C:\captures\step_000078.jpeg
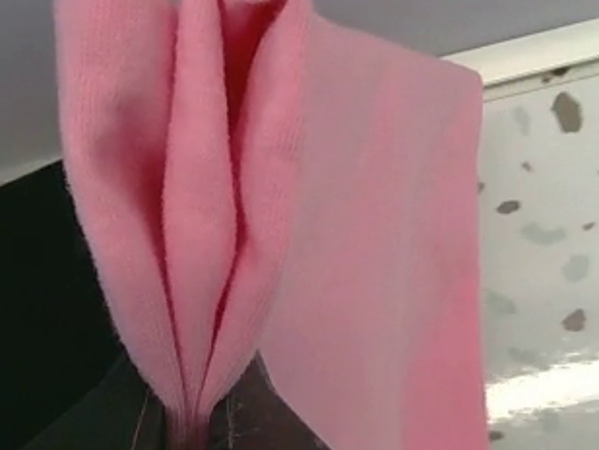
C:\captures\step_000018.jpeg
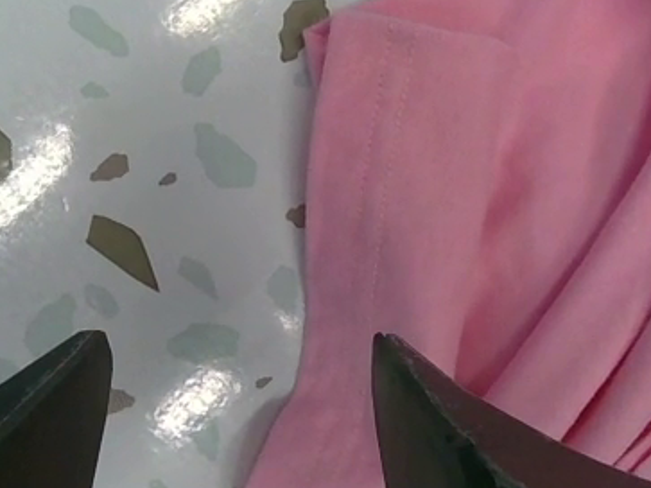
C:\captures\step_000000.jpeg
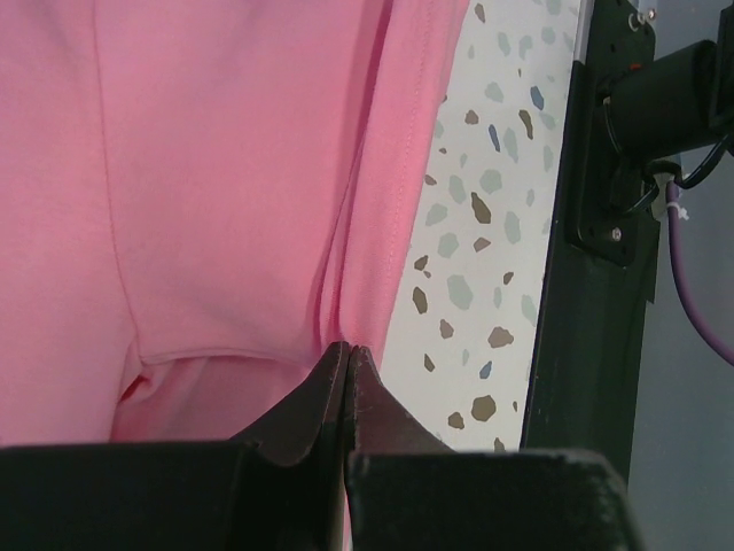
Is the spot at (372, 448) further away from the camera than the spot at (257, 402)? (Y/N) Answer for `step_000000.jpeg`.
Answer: N
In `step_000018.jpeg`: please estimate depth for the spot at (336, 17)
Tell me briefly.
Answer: Depth: 17.8 cm.
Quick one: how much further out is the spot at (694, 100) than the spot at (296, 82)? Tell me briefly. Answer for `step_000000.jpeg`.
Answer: 8.5 cm more distance.
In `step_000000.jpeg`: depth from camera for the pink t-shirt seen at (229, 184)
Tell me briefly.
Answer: About 16.2 cm from the camera.
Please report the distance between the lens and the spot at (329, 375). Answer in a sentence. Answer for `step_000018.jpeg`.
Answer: I'd say 21.3 cm.
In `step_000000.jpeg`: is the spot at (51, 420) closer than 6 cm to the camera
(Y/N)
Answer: N
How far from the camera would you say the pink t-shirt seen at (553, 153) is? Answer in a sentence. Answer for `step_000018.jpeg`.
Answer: The depth is 20.9 cm.
